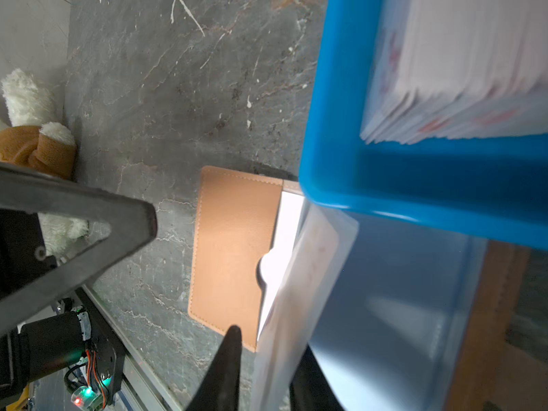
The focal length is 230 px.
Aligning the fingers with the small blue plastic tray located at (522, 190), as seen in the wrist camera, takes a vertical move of 0.06m up.
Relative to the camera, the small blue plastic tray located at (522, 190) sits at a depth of 0.08m.
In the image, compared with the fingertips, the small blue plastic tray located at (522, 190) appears higher.
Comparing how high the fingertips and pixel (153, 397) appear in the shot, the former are higher.
